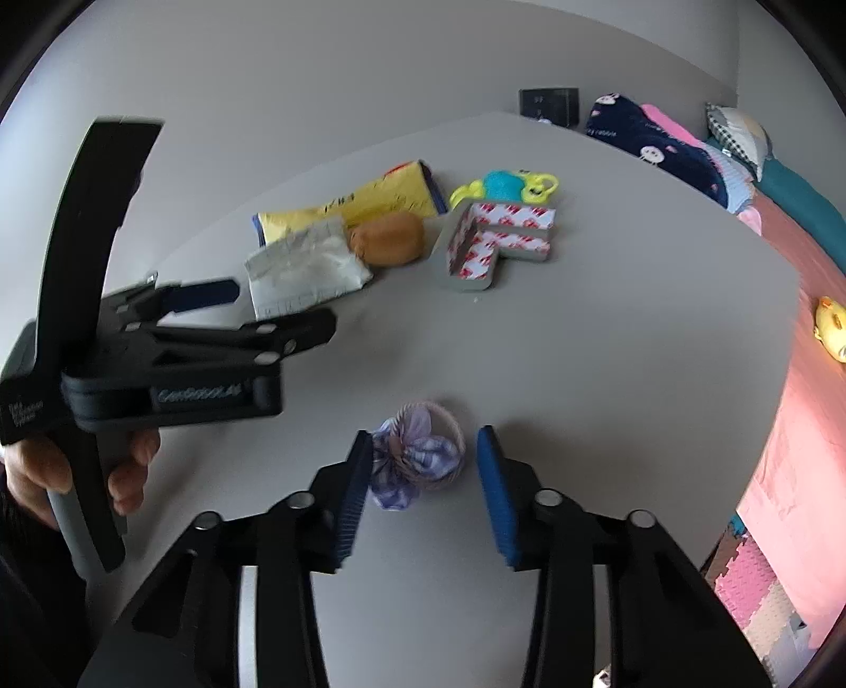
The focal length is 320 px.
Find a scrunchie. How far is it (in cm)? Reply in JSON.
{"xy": [412, 459], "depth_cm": 11.5}
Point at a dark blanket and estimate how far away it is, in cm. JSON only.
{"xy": [618, 120], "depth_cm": 39.4}
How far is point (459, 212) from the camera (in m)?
0.172
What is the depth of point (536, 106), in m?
0.425
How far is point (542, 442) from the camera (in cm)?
12.6
